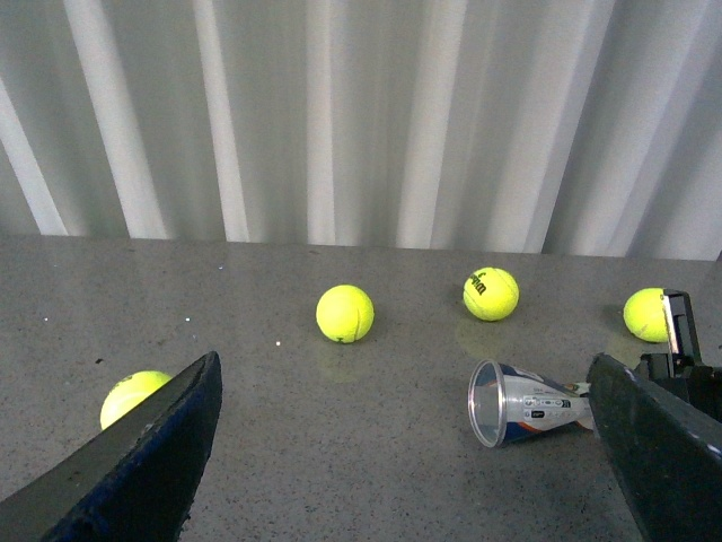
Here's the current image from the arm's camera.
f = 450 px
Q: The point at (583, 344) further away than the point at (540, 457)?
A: Yes
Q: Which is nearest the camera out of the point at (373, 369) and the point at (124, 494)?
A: point at (124, 494)
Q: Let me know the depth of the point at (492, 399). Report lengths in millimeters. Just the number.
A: 415
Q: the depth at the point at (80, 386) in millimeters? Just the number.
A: 455
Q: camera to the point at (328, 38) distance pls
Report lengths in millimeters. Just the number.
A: 572
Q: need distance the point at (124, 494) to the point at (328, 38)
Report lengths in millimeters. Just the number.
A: 608
